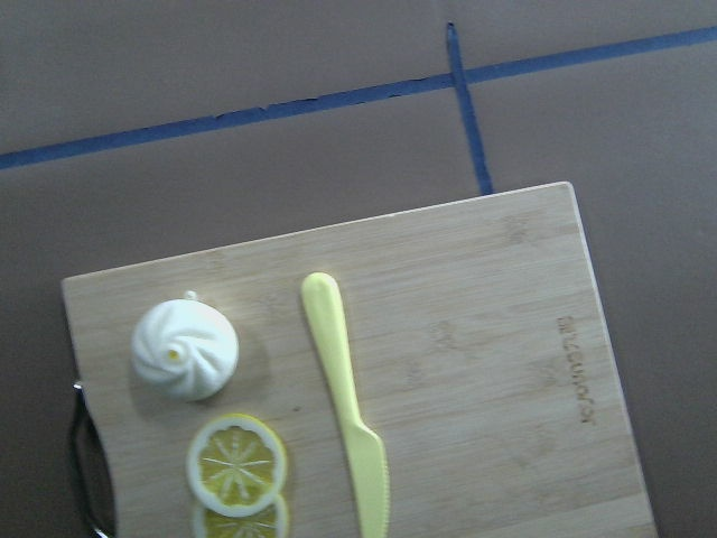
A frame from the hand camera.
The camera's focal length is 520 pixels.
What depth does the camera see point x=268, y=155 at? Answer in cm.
34.5
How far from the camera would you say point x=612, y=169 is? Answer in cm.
35.7
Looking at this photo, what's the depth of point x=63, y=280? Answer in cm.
32.1
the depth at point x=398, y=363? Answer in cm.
32.8
